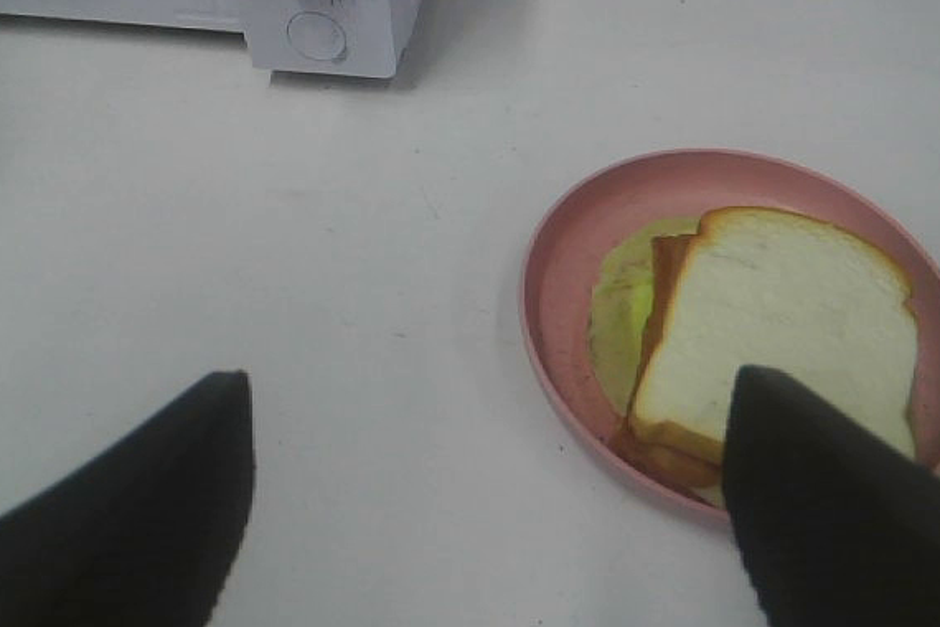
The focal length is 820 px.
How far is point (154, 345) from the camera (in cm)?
41.0
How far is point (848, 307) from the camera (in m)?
0.365
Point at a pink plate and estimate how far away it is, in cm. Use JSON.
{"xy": [606, 208], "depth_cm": 44.9}
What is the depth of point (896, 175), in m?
0.490
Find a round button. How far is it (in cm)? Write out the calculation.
Location: (315, 35)
Opposite edges: (287, 36), (345, 36)
Size in the image = 345 - 287 = 58 px
Actual size: about 3.6 cm
Distance from the camera = focal length * actual size / size in the image = 820 * 3.6 / 58 = 50.9 cm
